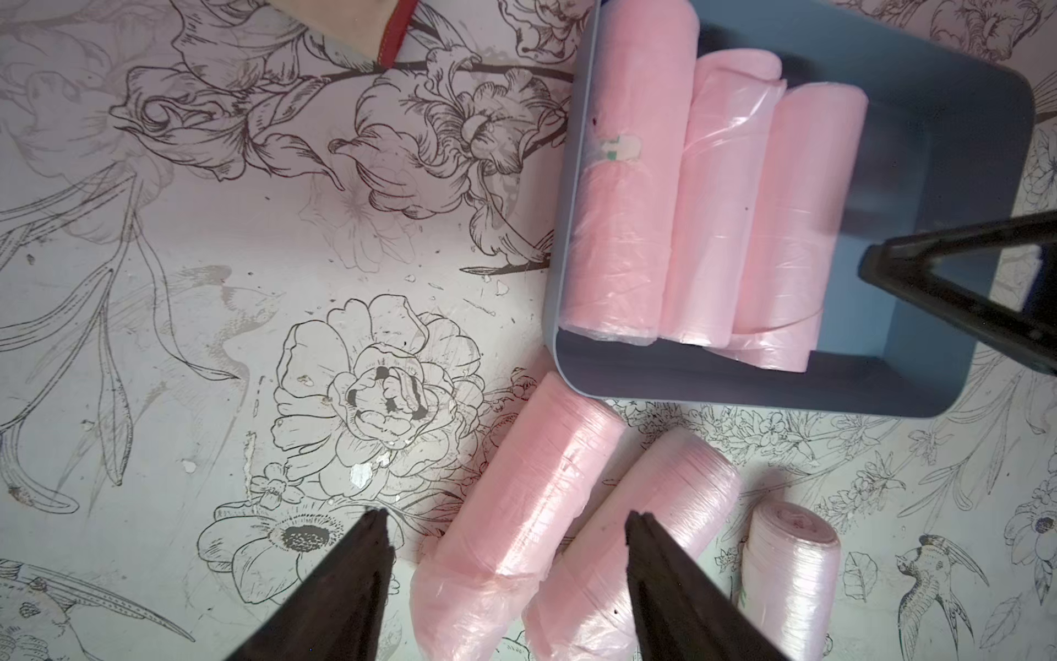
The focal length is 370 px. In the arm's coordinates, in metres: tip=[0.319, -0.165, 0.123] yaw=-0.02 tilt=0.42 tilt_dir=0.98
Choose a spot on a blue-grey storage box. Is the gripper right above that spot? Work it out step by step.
Blue-grey storage box: pixel (948, 118)
Going straight down, the gripper lands at: (464, 396)
Offset right in the picture ≈ 0.303 m
Offset up in the picture ≈ 0.151 m
Picture right, in the arm's axes = (cos(yaw), sin(yaw)) = (cos(-0.02), sin(-0.02)) = (1.000, -0.020)
Picture up, in the arm's axes = (-sin(yaw), cos(yaw)) = (0.020, 1.000)
Move = offset right * picture right + offset up * picture up = 0.303 * (1.000, -0.020) + 0.151 * (0.020, 1.000) = (0.306, 0.145) m
Target = tip + move = (0.319, -0.165) + (0.306, 0.145) = (0.625, -0.020) m
Length of the move = sqrt(0.306^2 + 0.145^2) = 0.339 m
Lined up (within 0.02 m)? 0.339 >= 0.02, so no
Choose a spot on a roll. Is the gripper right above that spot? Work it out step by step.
Roll: pixel (475, 584)
Going straight down, the gripper lands at: (464, 396)
Offset right in the picture ≈ -0.002 m
Offset up in the picture ≈ -0.069 m
Picture right, in the arm's axes = (cos(yaw), sin(yaw)) = (cos(-0.02), sin(-0.02)) = (1.000, -0.020)
Picture up, in the arm's axes = (-sin(yaw), cos(yaw)) = (0.020, 1.000)
Move = offset right * picture right + offset up * picture up = -0.002 * (1.000, -0.020) + (-0.069) * (0.020, 1.000) = (-0.003, -0.069) m
Target = tip + move = (0.319, -0.165) + (-0.003, -0.069) = (0.316, -0.234) m
Length of the move = sqrt((-0.003)^2 + (-0.069)^2) = 0.069 m
Lined up (within 0.02 m)? 0.069 >= 0.02, so no
